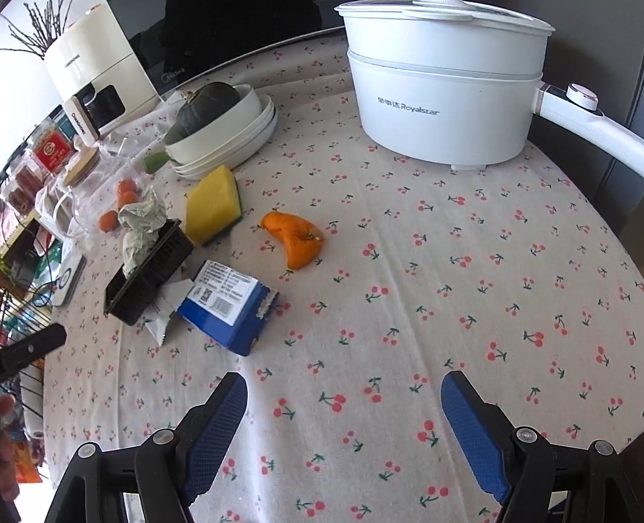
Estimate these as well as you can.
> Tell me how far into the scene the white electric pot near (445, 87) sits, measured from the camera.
8.4 in
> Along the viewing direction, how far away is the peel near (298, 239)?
9.6 in
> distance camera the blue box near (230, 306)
8.5 in
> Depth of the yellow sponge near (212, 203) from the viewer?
12.0 in
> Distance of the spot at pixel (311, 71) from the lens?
16.7 in
